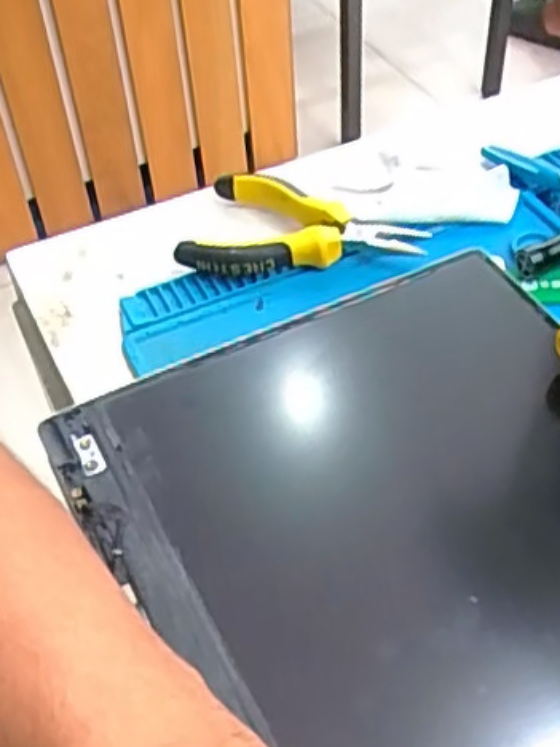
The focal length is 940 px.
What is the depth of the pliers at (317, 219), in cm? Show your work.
Opposite edges: (173, 251), (424, 251)
True size parallel to the image plane ≈ 12.5 cm
Size in the image = 424 - 173 = 251 px
Depth = focal length · true size / size in the image = 940 · 12.5 / 251 = 46.8 cm
